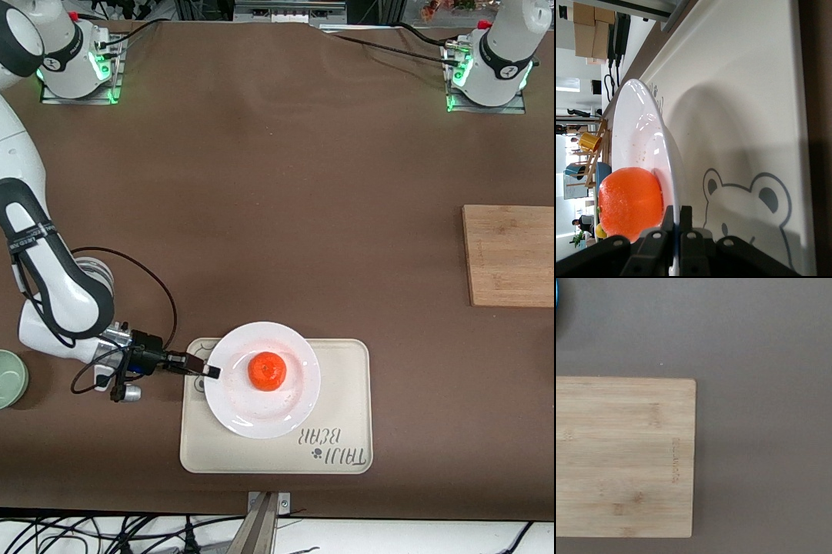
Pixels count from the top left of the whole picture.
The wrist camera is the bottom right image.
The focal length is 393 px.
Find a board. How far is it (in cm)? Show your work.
Pixel: (602, 454)
Edges: (573, 536), (575, 377)
Size in pixels = √((575 − 573)² + (536 − 377)²) = 159 px
True size ≈ 23.6 cm
Distance = focal length × true size / size in pixels = 393 × 23.6 / 159 = 58.3 cm
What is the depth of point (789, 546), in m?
0.61
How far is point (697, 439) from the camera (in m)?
0.58
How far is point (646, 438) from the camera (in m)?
0.56
